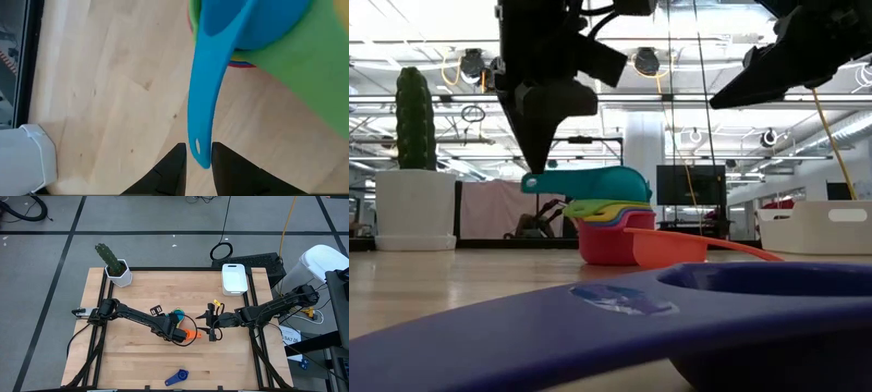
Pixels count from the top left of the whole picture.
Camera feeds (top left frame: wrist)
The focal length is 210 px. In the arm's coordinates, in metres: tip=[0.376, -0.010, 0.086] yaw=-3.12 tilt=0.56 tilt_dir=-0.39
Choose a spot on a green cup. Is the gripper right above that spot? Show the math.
Green cup: pixel (321, 70)
Where the gripper would land: (243, 125)
Offset right in the image ≈ 0.055 m
Offset up in the image ≈ 0.047 m
Image right, in the arm's axes = (cos(yaw), sin(yaw)) = (cos(-3.12), sin(-3.12)) = (-1.000, -0.022)
Image up, in the arm's axes = (-sin(yaw), cos(yaw)) = (0.022, -1.000)
Move = offset right · image right + offset up · image up = 0.055 · (-1.000, -0.022) + 0.047 · (0.022, -1.000) = (-0.054, -0.048) m
New position = tip + move = (0.376, -0.010) + (-0.054, -0.048) = (0.322, -0.058) m
Distance to move = √((-0.054)² + (-0.048)²) = 0.072 m
Lined up (within 0.02 m)? 0.072 ≥ 0.02, so no
